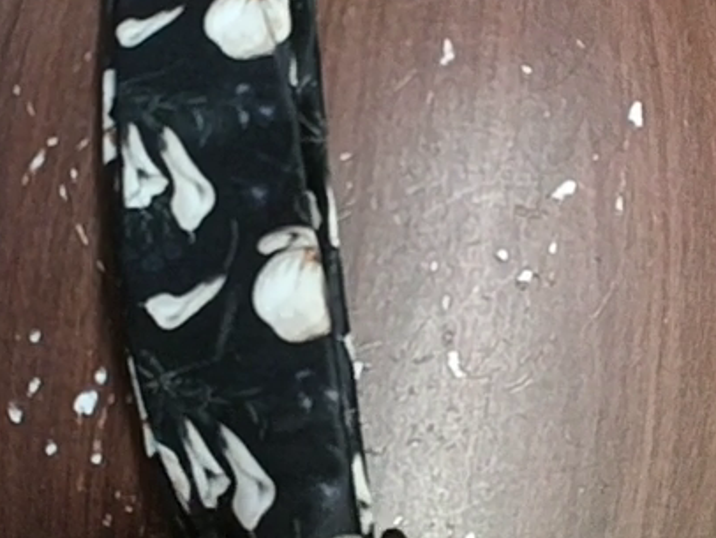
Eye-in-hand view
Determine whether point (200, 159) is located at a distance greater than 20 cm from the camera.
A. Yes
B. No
B. No
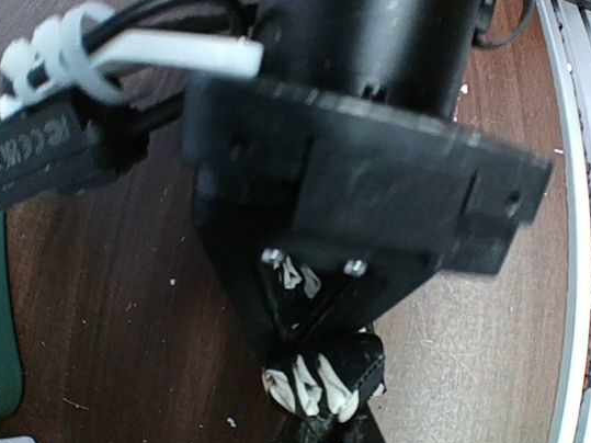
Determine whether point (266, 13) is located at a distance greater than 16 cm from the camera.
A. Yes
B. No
B. No
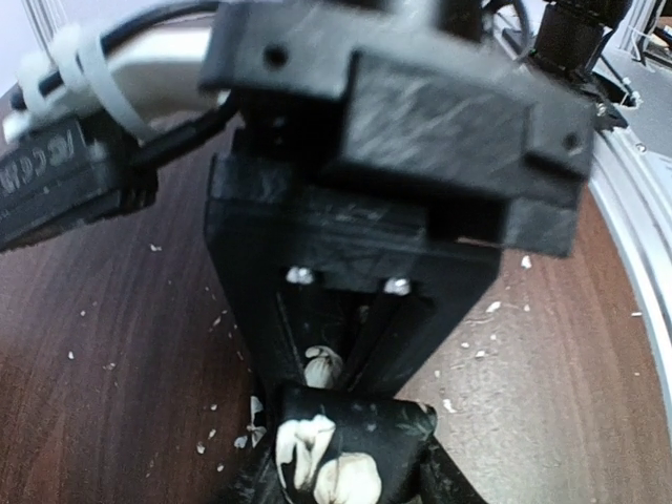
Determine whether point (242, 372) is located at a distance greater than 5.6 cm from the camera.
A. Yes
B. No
A. Yes
